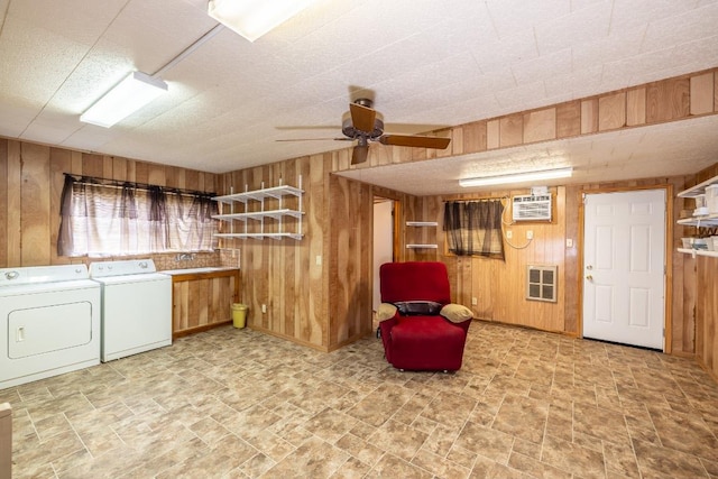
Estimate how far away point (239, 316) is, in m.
4.668
